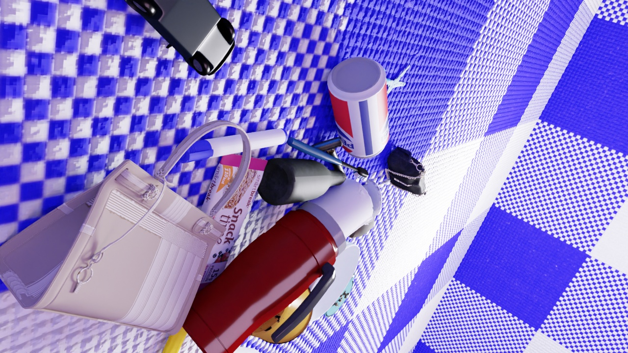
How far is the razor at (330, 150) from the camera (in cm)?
65.4
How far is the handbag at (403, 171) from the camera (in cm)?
85.9
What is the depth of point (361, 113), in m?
0.548
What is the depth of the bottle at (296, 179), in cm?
58.8
